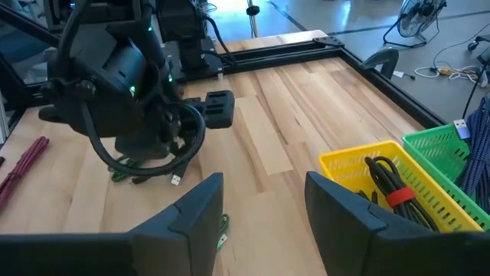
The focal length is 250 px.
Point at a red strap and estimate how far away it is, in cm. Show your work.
Position in the image: (403, 195)
Edge pixels: (387, 202), (412, 191)
Apparent span = √((412 − 387)² + (202 − 191)²) = 27 px
Real span ≈ 3.0 cm
Depth = focal length × real span ÷ apparent span = 250 × 3.0 ÷ 27 = 27.8 cm
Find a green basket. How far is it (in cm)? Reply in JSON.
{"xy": [434, 146], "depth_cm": 35.6}
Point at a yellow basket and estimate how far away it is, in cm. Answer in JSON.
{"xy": [344, 165], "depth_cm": 32.7}
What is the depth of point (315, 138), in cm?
41.8
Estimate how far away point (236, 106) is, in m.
0.491
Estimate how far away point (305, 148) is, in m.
0.403
